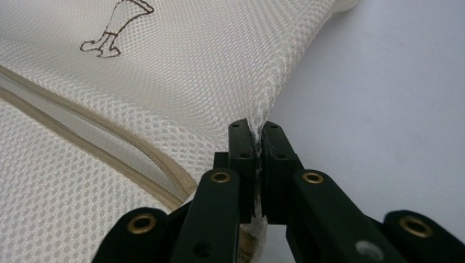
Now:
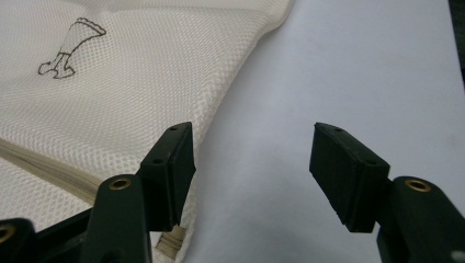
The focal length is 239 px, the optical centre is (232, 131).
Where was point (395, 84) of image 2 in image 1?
out of view
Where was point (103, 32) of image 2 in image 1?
[151, 10]
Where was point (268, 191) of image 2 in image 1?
hidden
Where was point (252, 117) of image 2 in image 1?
[318, 124]
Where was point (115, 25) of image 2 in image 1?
[164, 2]
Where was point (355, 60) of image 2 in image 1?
[445, 64]
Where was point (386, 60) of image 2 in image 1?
out of view
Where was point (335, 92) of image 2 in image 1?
[418, 102]
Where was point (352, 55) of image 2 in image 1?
[441, 57]
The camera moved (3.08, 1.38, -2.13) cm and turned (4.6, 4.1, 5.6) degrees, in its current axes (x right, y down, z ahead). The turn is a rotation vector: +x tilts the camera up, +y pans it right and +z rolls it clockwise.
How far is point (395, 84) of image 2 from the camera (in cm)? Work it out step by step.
In image 1: out of view, so can't triangulate
Depth by eye ≈ 19.6 cm
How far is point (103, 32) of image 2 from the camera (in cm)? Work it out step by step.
In image 1: (151, 10)
Lens distortion: small
Corrected for the turn = (151, 10) rotated by (-4.6, -4.1, -5.6) degrees = (124, 39)
Parallax in x = 124 - 103 = 21 px
Pixels from centre = 124 - 232 = -108 px
Depth = (focal length * move right - pixels from centre * move ahead) / parallax = (239 * 3.08 - (-108) * (-2.13)) / 21 = (736.12 - 230.04) / 21 = 506.08 / 21 = 24.1 cm
